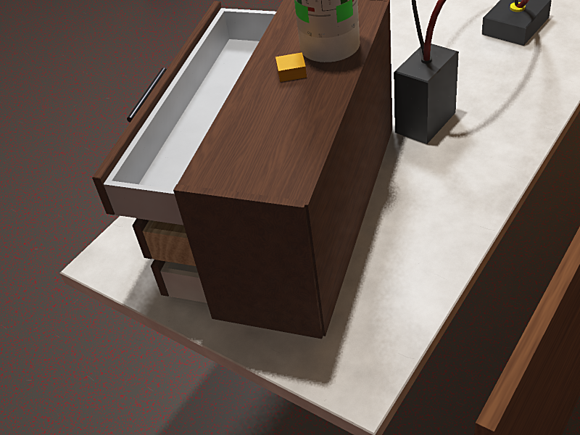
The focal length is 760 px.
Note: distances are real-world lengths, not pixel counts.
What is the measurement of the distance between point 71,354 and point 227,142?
1.146 m

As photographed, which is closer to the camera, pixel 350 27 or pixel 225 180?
pixel 225 180

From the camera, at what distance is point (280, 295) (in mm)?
1021

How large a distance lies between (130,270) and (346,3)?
20.57 inches

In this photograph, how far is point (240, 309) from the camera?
42.25 inches

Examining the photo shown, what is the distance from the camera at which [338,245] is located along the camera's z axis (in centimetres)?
107.4

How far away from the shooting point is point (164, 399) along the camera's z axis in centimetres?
180.6

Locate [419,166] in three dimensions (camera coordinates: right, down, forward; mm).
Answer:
(219, -87, 1294)

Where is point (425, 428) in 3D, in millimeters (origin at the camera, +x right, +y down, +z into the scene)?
(297, 465, 1678)

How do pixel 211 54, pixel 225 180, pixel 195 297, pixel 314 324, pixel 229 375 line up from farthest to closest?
1. pixel 229 375
2. pixel 211 54
3. pixel 195 297
4. pixel 314 324
5. pixel 225 180

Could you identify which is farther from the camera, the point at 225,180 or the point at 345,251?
the point at 345,251

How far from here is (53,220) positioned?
229.2cm

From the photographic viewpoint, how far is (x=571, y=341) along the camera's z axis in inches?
44.71

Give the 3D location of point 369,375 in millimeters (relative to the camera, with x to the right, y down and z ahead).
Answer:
(106, 211, 1015)

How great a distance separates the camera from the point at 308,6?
3.392ft

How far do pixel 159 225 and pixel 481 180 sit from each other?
0.535m

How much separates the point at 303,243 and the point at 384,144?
441 mm

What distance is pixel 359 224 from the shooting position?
1200mm

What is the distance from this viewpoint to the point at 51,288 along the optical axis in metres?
2.099

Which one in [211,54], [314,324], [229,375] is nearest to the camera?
[314,324]

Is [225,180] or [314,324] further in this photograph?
[314,324]

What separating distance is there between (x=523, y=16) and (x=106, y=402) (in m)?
1.266

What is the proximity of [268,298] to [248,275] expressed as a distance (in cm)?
4.7
